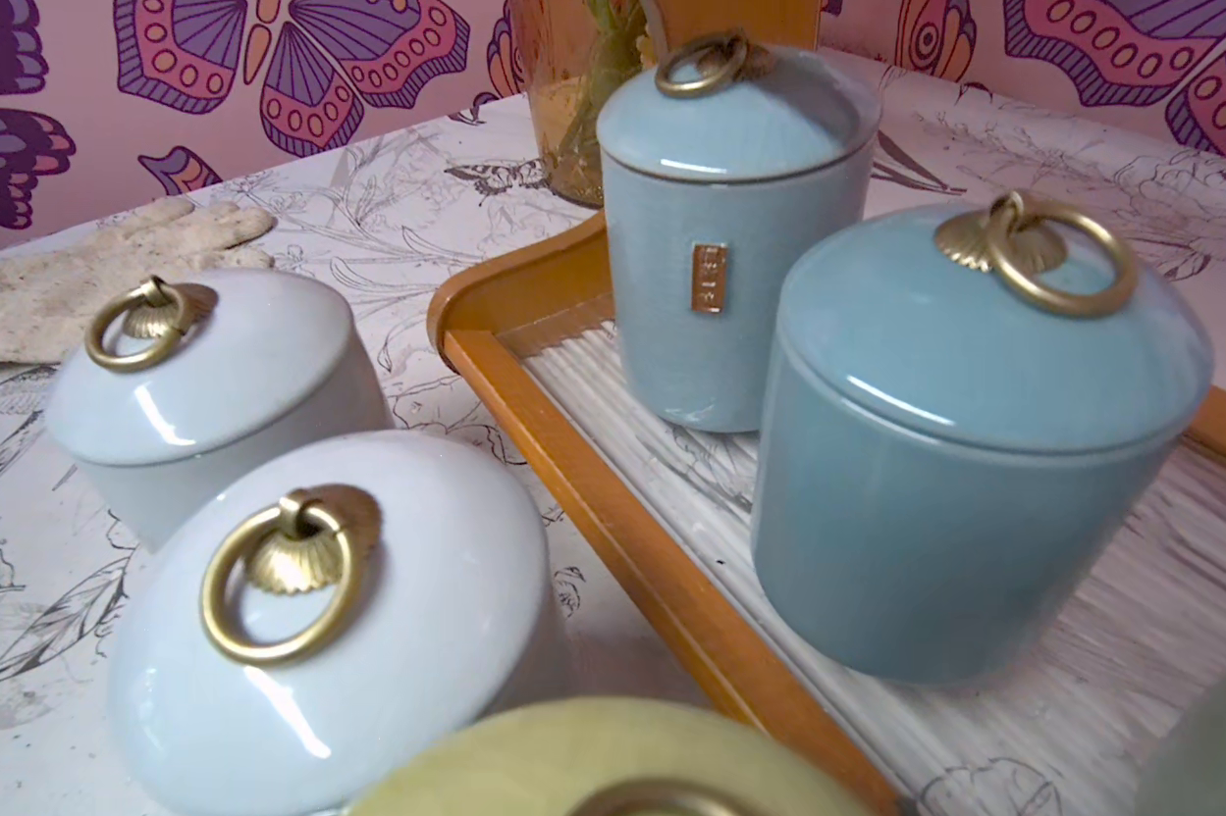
Query: If the pale glove were knocked directly away from the gold plaque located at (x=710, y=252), would it slide toward the right or left edge of the picture?
A) right
B) left
Result: B
Query: Suppose two copies of the blue canister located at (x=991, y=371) slid sideways at the same speed in opposite directions. Which way, left or right, is the one that exits the photo last going?
A) right
B) left
Result: B
Query: If the camera's view of one object were obstructed by the other after lining them up, which would be getting obstructed, the blue canister or the pale glove?
A) the blue canister
B) the pale glove
Result: B
Query: A robot ignoring depth compares the image sizes of the pale glove and the blue canister. Would it underestimate or overestimate the true size of the pale glove relative to the blue canister?
A) overestimate
B) underestimate
Result: B
Query: Which half of the frame is the better place to drop a tool that must not touch the pale glove, left or right?
A) right
B) left
Result: A
Query: In a mirrored copy of the camera image, which side of the gold plaque would the blue canister appear on: left or right?
A) left
B) right
Result: A
